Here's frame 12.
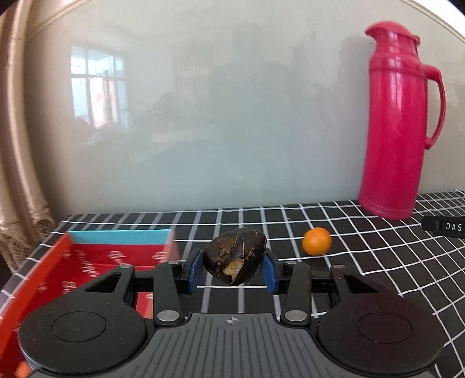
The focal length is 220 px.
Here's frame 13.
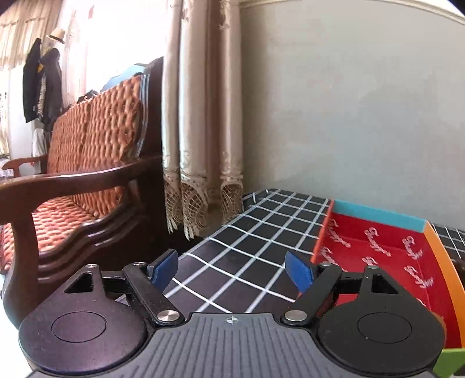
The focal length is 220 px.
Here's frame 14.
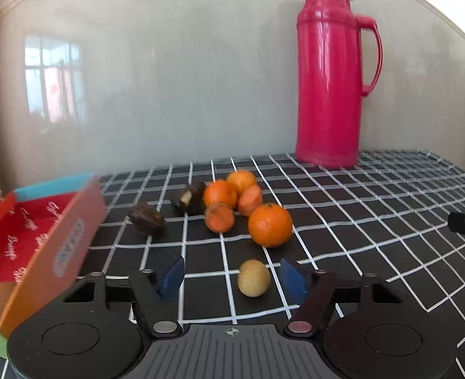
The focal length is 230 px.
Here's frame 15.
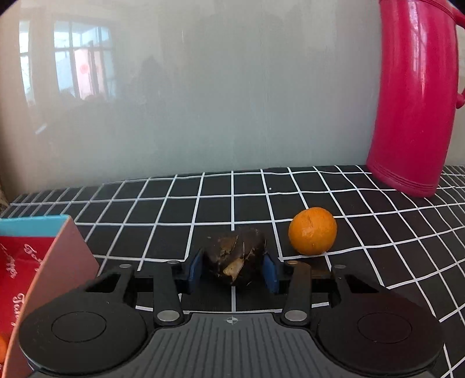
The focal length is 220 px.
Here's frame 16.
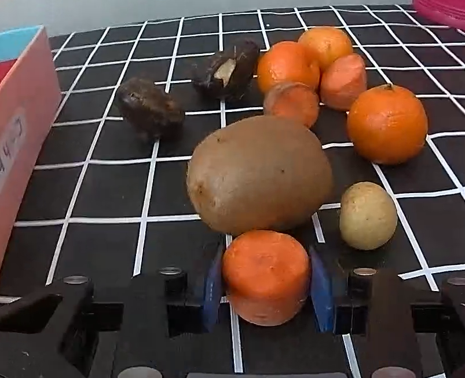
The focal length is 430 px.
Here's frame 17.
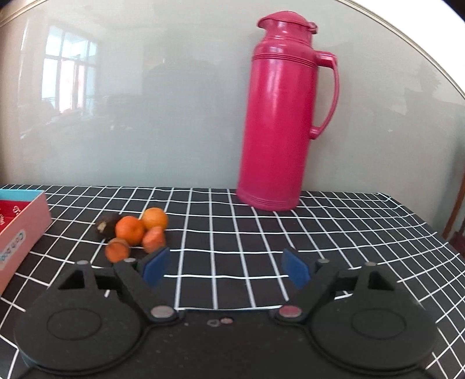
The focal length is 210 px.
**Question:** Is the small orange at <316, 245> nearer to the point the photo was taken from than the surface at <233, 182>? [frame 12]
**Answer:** yes

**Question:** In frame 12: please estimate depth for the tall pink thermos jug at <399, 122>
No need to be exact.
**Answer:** 27 cm

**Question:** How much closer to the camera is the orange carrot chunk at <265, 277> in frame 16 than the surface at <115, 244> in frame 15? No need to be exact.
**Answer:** 5 cm

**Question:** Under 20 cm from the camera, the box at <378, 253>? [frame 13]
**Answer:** no

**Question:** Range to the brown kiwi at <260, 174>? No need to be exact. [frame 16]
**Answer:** 16 cm

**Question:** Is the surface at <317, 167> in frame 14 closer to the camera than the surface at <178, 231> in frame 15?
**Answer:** no

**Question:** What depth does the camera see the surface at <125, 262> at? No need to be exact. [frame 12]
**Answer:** 26 cm

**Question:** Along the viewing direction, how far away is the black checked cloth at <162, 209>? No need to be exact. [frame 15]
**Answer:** 23 cm

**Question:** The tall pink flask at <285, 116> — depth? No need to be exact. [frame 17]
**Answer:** 34 cm

